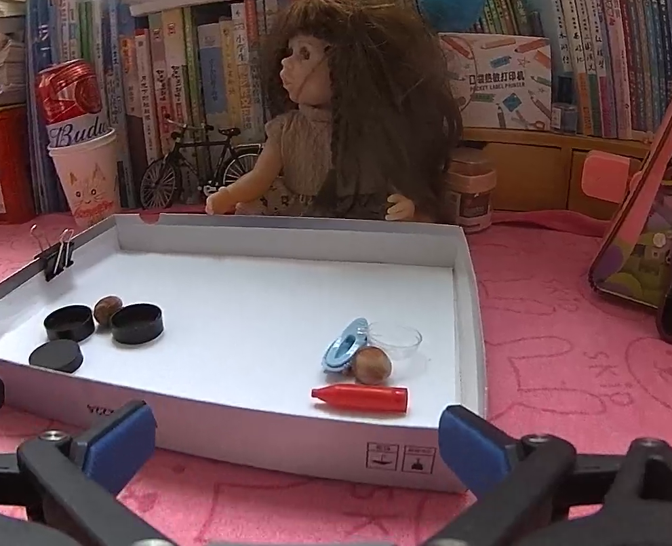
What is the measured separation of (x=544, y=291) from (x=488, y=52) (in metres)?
0.25

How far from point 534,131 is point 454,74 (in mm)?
98

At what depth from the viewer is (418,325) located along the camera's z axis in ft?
1.01

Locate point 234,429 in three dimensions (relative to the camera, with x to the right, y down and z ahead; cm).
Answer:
(-3.9, 6.2, 19.0)

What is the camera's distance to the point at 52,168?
0.55 m

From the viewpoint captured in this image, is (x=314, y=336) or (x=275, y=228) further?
(x=275, y=228)

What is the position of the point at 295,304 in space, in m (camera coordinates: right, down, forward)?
(-0.026, 0.021, 0.331)

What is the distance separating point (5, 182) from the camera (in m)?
0.53

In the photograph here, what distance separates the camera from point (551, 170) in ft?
1.56

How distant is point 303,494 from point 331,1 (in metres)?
0.35

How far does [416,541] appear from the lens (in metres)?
0.17

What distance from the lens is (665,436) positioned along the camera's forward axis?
203mm

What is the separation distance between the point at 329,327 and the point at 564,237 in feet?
0.90

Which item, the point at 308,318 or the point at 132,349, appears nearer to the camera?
the point at 132,349

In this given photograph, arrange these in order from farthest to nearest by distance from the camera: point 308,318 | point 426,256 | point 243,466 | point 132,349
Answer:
1. point 426,256
2. point 308,318
3. point 132,349
4. point 243,466

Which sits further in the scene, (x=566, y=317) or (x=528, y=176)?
(x=528, y=176)

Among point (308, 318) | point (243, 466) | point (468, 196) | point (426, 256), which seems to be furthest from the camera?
point (468, 196)

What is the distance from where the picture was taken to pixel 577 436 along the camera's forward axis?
21.3cm

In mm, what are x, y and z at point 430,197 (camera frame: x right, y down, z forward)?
(78, -63, 411)

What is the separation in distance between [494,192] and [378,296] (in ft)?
0.72

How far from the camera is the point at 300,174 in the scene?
1.469 ft

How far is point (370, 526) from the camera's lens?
0.17 meters

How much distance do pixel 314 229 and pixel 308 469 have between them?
0.748ft
